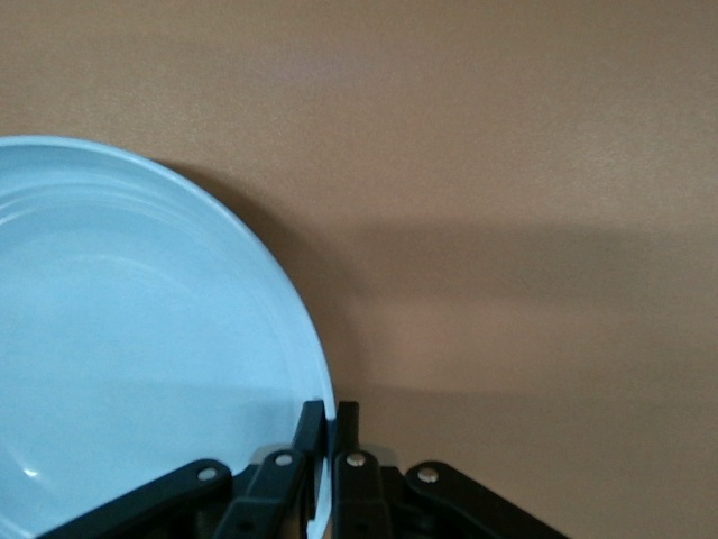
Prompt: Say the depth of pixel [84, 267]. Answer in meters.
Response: 0.159 meters

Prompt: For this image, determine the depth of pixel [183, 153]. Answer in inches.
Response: 6.3 inches

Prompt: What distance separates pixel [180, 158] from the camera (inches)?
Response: 6.3 inches

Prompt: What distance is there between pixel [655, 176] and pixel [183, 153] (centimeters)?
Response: 17.5 centimeters

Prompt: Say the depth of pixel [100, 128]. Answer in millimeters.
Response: 159 millimeters

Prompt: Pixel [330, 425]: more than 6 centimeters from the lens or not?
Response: Yes

